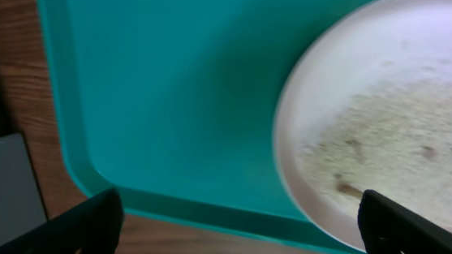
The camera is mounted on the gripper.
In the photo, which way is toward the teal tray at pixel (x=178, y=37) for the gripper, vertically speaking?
Up.
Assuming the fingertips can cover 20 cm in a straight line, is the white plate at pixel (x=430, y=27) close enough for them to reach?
Yes.
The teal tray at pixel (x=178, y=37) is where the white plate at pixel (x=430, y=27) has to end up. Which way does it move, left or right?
Left.
